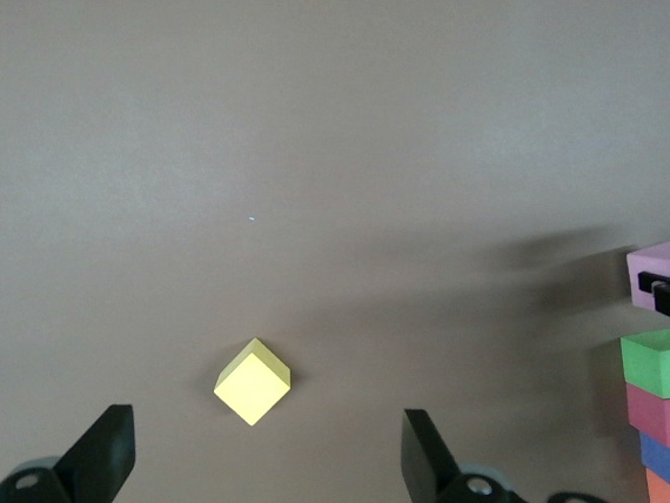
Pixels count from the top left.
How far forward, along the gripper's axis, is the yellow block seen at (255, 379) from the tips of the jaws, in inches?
13.2 in in the pointing direction.
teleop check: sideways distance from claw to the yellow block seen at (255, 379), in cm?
Just about 3.7 cm left.
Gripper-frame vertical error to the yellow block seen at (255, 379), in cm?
It's 10.0 cm down in the gripper's frame.
